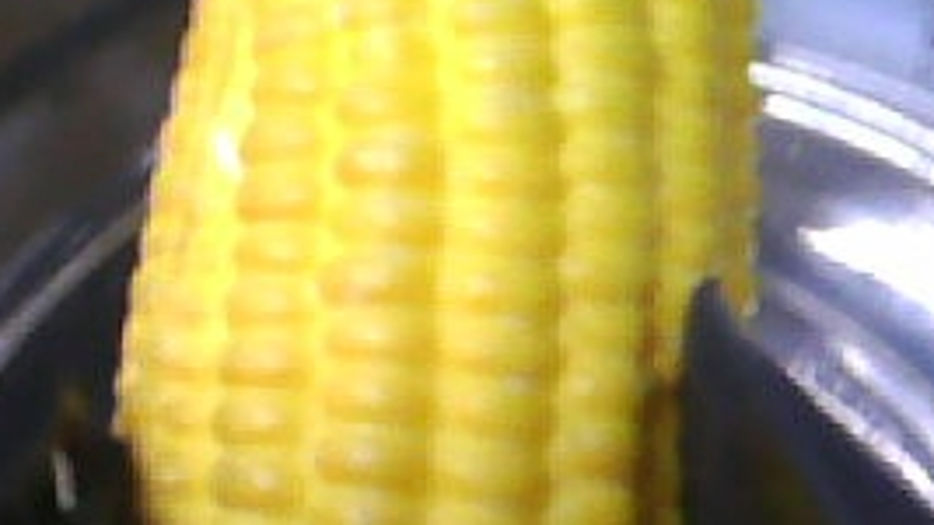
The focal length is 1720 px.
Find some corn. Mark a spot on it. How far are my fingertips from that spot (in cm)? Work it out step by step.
Where the fingertips would meet: at (404, 492), depth: about 11.7 cm
Corn: at (453, 180), depth: about 10.2 cm
Forward = object depth - fingertip depth = 10.2 - 11.7 = -1.5 cm
Right of the fingertips: about 0.3 cm
Down from the fingertips: about -2.2 cm
Distance = sqrt(forward^2 + right^2 + down^2) = sqrt((-1.5)^2 + 0.3^2 + (-2.2)^2) = 2.7 cm
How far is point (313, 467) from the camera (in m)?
0.096
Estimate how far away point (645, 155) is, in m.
0.107
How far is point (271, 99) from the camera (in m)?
0.108
